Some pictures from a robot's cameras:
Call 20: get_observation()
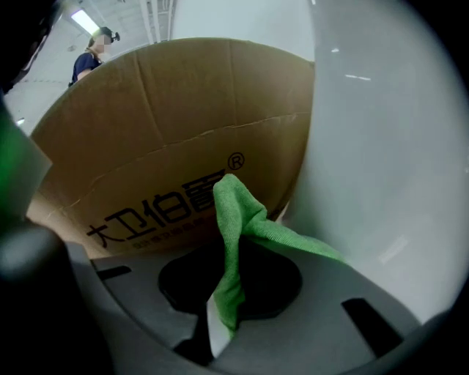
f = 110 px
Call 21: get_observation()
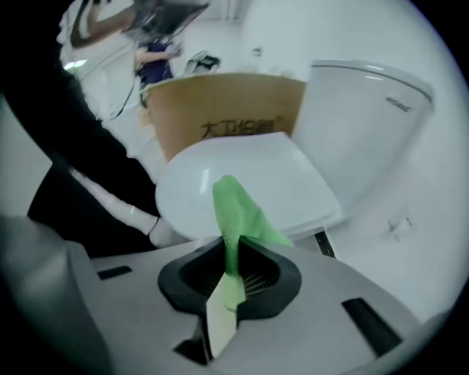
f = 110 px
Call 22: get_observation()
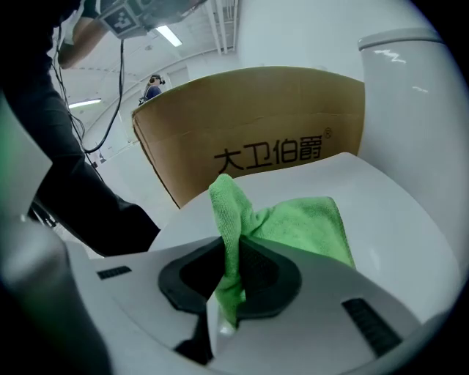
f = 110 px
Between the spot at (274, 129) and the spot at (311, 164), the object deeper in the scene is the spot at (274, 129).
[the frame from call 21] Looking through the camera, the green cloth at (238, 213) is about 104 millimeters away.
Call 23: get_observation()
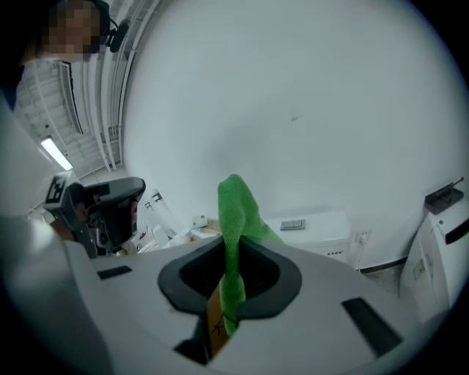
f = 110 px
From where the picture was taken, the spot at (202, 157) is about 647 millimeters away.
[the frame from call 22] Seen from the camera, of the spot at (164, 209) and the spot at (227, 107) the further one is the spot at (164, 209).
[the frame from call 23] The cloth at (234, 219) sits 100 millimeters from the camera.
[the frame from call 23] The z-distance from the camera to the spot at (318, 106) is 271 millimeters.
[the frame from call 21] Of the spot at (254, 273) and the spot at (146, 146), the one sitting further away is the spot at (146, 146).
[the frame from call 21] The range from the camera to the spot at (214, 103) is 394 millimeters.
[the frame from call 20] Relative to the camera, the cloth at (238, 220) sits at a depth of 103 millimeters.
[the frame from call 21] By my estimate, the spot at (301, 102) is 388 millimeters from the camera.
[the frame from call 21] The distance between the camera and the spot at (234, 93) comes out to 368 millimeters.
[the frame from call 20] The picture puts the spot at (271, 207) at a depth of 349 millimeters.
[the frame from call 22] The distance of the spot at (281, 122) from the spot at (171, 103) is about 290 millimeters.
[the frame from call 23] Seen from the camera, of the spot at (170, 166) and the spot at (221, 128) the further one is the spot at (170, 166).
